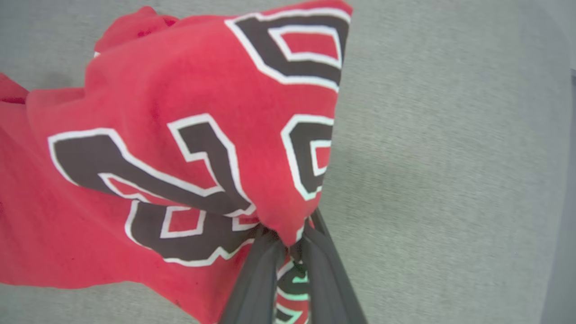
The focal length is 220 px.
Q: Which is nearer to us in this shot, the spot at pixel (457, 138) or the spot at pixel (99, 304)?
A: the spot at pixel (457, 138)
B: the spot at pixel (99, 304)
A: B
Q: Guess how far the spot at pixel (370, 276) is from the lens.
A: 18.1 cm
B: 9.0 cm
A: A
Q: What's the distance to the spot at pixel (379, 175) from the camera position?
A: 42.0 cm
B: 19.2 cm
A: B
